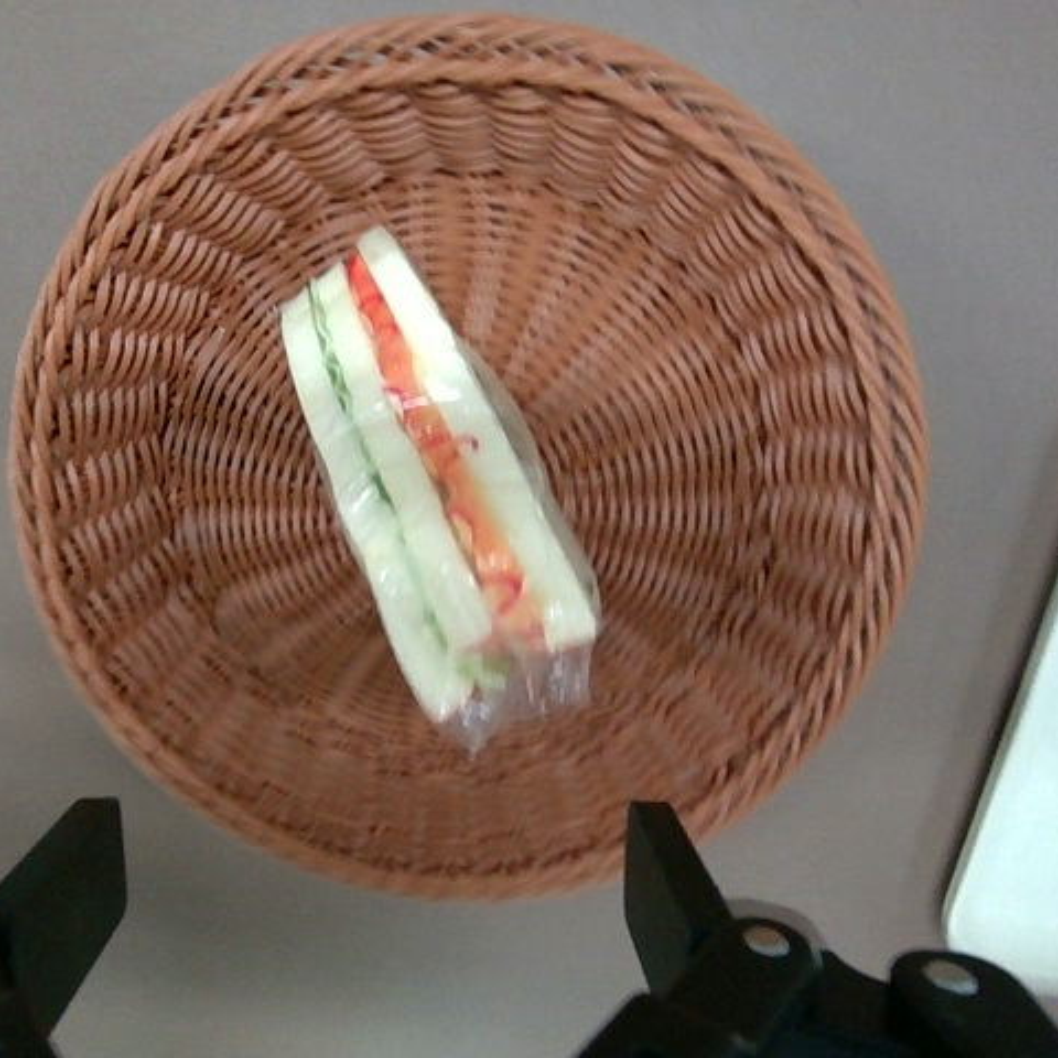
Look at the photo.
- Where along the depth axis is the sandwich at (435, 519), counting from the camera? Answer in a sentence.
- It's roughly 220mm from the lens.
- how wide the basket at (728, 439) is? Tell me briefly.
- Maybe 286mm.
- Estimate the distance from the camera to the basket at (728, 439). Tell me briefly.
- Roughly 302mm from the viewpoint.
